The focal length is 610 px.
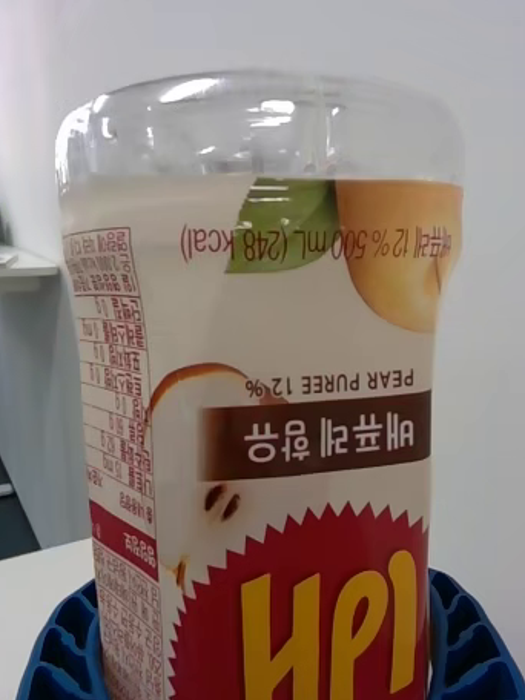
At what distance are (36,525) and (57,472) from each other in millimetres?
587

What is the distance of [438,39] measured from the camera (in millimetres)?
452

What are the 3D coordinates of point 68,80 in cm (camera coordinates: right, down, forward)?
(-38.8, -53.8, 124.8)

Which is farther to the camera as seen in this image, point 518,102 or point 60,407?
point 60,407

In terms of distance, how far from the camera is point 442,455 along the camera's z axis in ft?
1.549

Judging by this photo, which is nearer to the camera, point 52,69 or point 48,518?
point 52,69

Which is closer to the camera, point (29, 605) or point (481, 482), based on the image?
point (481, 482)

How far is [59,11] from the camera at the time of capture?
4.131 feet

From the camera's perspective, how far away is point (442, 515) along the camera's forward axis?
0.476 meters

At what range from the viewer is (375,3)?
503 mm

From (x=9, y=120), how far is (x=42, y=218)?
0.402m

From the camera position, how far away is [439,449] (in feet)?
1.558

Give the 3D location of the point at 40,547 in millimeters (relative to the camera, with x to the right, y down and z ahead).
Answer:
(-824, 733, 2193)

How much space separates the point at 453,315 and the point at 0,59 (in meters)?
1.759

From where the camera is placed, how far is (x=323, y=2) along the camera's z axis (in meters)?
0.559

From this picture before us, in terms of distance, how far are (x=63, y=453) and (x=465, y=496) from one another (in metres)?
1.391

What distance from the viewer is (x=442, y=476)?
474mm

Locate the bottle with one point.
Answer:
(278,485)
